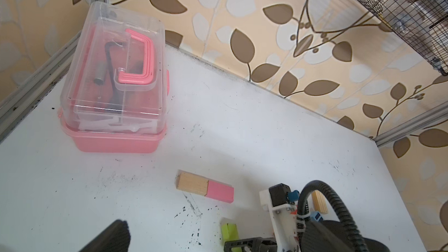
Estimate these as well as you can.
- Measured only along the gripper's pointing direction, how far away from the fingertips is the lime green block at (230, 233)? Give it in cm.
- 16.0 centimetres.
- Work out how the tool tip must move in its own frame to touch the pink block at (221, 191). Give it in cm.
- Right 0.7 centimetres / down 19.3 centimetres / forward 21.7 centimetres.
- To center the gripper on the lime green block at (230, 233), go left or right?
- Right.
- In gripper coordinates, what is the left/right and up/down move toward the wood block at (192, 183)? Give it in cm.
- Left 5.1 centimetres / down 16.9 centimetres.
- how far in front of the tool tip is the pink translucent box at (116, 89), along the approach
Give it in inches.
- 8.7 inches.
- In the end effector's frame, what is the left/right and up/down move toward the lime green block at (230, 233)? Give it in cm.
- Right 2.4 centimetres / down 23.7 centimetres.
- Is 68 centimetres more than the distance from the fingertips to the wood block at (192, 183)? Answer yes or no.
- Yes.
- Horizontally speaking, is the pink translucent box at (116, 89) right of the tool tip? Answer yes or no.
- No.
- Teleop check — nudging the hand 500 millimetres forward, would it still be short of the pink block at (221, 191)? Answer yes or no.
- No.
